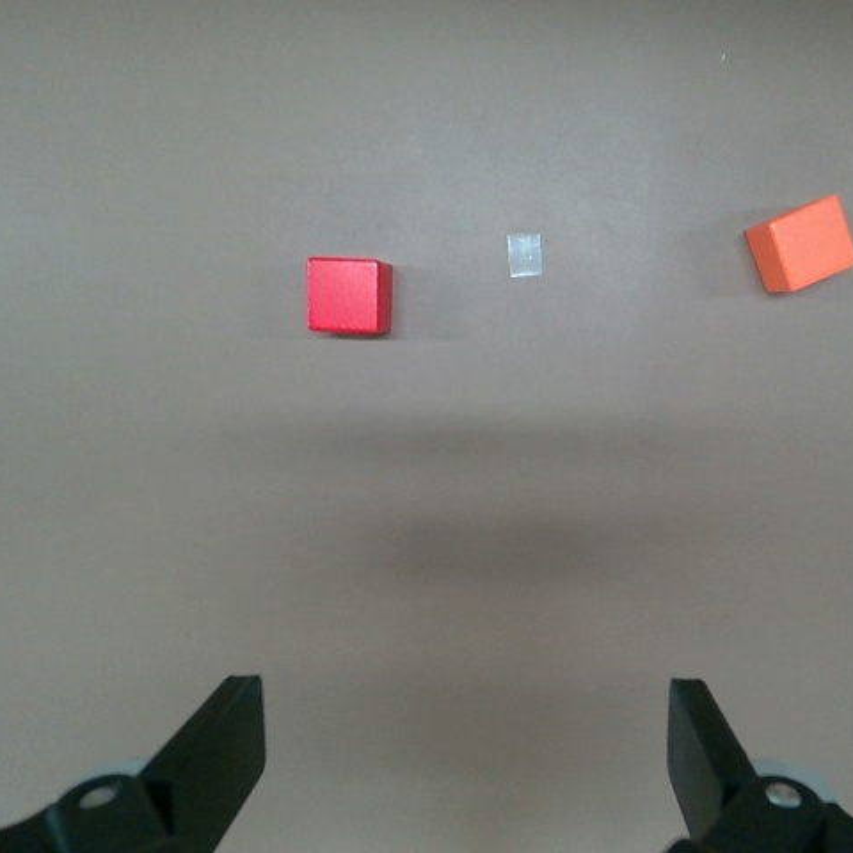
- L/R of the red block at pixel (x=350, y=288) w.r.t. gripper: Left
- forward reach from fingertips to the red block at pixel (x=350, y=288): 312 mm
